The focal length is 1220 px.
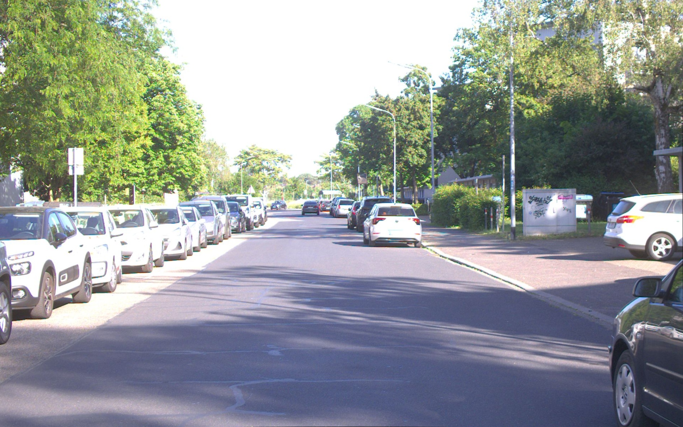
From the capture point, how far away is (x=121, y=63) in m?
38.4

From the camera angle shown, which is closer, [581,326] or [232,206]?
[581,326]

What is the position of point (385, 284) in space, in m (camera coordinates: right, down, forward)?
(0.83, 1.33, 21.76)

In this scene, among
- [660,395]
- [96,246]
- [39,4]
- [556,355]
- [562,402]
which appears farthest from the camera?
[39,4]

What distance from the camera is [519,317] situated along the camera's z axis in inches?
616

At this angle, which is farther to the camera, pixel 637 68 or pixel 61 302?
pixel 637 68

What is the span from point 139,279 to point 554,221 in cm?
2010

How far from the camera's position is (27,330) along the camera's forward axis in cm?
1450

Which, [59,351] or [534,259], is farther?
[534,259]

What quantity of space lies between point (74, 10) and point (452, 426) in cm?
3129

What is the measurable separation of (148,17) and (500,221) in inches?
678

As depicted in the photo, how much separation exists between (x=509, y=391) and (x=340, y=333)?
14.2 feet

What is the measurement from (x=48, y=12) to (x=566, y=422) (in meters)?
29.0

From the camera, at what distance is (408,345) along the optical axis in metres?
12.6

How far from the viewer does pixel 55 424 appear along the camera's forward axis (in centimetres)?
828

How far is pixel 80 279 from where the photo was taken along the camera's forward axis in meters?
17.3

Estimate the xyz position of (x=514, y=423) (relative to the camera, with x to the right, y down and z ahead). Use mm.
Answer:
(1202, 1463, 8355)

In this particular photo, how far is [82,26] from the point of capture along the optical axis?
1461 inches

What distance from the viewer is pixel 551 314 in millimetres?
16211

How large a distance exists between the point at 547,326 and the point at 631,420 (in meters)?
6.65

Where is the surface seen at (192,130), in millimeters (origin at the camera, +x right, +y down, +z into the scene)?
(-8423, -4496, 69991)

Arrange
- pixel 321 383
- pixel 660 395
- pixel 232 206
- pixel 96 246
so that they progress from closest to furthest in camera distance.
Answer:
pixel 660 395
pixel 321 383
pixel 96 246
pixel 232 206

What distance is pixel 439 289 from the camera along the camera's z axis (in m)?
20.5
